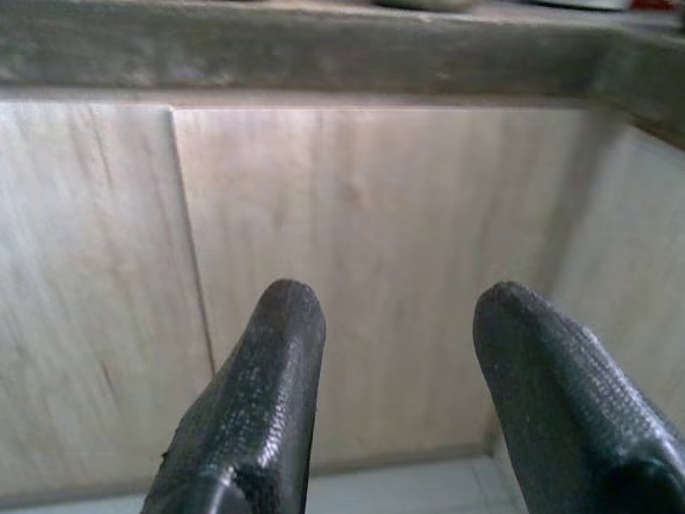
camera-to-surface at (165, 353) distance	0.696 metres.
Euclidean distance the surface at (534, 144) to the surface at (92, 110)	0.488 metres.
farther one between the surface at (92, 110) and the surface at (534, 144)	The surface at (534, 144).
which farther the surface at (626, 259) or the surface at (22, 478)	The surface at (22, 478).
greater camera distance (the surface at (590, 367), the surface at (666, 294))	The surface at (666, 294).
